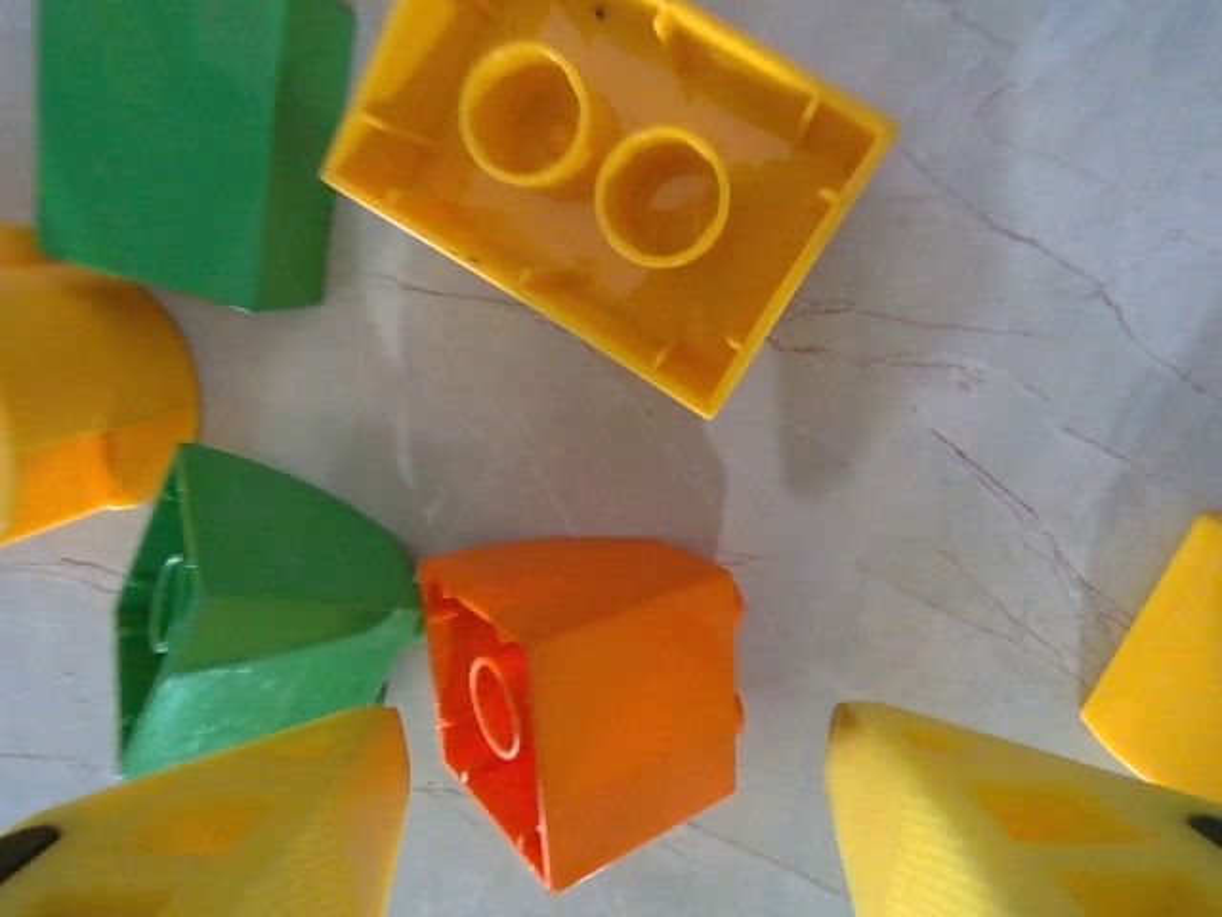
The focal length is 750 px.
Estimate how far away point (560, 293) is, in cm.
8.1
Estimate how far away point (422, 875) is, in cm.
12.7
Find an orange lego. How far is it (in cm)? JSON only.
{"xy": [583, 650], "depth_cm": 8.1}
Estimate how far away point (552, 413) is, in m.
0.103
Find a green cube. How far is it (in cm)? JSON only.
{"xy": [188, 113], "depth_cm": 8.6}
